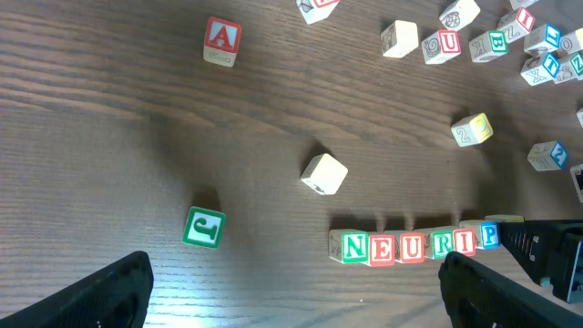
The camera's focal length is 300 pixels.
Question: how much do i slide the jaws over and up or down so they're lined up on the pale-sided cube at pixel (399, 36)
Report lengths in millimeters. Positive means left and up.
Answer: (-120, +55)

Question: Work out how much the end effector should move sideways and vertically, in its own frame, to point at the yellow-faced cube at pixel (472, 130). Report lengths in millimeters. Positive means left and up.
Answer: (-217, -48)

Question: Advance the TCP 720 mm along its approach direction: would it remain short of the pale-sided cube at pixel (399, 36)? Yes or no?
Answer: no

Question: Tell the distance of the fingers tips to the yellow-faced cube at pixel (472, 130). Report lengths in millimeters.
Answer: 349

